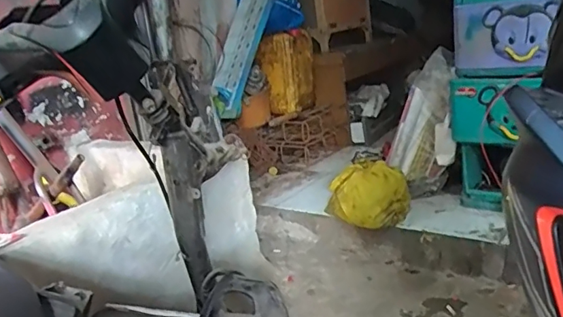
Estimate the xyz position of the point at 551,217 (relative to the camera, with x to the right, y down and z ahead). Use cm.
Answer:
(19.4, 4.2, 36.3)

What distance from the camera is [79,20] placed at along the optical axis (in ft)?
2.423

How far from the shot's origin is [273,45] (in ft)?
7.867

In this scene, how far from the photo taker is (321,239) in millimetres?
1723

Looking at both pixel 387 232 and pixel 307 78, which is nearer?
pixel 387 232

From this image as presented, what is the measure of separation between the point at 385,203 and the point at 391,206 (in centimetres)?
2.2

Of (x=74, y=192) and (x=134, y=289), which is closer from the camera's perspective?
(x=134, y=289)

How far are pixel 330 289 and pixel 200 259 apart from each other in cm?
56.6

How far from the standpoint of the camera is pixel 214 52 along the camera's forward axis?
96.11 inches

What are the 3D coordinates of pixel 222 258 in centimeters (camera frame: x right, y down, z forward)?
(-15.1, 25.5, 128.7)

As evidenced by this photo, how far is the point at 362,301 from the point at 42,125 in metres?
1.176

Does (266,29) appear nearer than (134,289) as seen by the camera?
No

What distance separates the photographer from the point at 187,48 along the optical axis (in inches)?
88.80

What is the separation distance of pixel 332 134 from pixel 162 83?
1.659 meters

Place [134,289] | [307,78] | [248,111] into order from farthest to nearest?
[307,78]
[248,111]
[134,289]

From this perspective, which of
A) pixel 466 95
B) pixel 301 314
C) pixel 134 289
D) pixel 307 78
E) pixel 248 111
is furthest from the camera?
pixel 307 78

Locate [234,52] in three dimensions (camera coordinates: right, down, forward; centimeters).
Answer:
(-21.2, -48.1, 230.3)

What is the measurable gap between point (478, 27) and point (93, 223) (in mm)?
1169

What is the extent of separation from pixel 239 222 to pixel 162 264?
28.8 centimetres

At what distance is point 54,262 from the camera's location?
973 millimetres

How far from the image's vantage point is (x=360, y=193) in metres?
1.601

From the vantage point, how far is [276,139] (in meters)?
2.370

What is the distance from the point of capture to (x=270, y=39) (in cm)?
238.8
